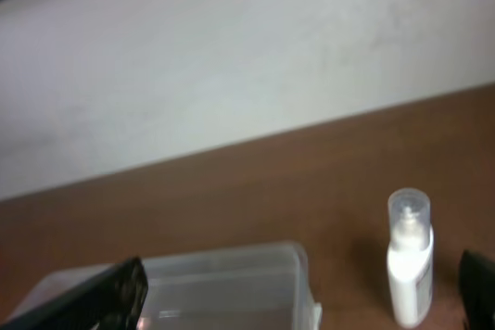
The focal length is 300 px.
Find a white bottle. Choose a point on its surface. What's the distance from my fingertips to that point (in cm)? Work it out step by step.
Where the fingertips would meet: pixel (289, 272), depth: about 9.5 cm
White bottle: pixel (409, 205), depth: about 22.7 cm
Ahead = object depth - fingertip depth = 22.7 - 9.5 = 13.2 cm
Right of the fingertips: about 9.0 cm
Down from the fingertips: about -0.2 cm
Straight-line distance = sqrt(ahead^2 + right^2 + down^2) = sqrt(13.2^2 + 9.0^2 + (-0.2)^2) = 16.0 cm
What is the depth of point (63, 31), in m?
0.55
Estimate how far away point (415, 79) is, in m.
0.59
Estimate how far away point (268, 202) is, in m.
0.49
